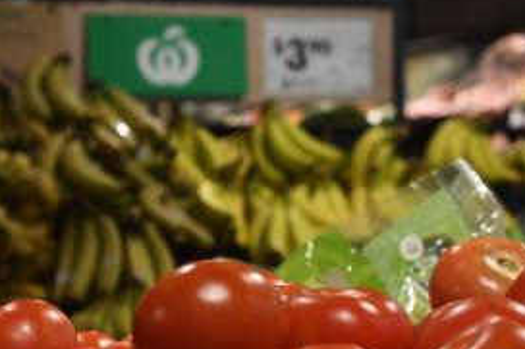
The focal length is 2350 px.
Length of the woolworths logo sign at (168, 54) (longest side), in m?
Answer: 0.284 m.
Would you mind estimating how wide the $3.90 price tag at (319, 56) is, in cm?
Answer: 20.4 cm.
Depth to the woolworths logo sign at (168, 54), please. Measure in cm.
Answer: 419.9 cm.
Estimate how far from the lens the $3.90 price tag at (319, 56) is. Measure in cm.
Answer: 435.8 cm.
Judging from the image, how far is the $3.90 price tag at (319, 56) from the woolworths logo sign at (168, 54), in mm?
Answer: 303 mm.
